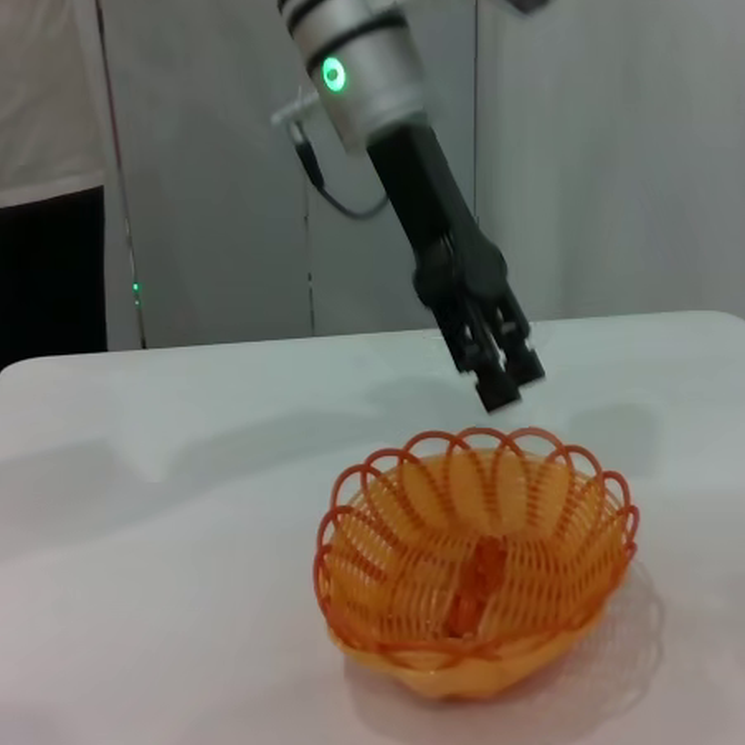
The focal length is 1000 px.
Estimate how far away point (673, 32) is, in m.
1.073
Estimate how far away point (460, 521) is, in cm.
52.9
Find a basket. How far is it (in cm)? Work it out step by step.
Location: (476, 554)
Endpoints: (314, 563), (628, 563)
Size in the image = 628 - 314 = 314 px
Physical size ≈ 14.5 cm
Distance = focal length · physical size / size in the image = 1000 · 14.5 / 314 = 46.2 cm
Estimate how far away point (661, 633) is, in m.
0.482
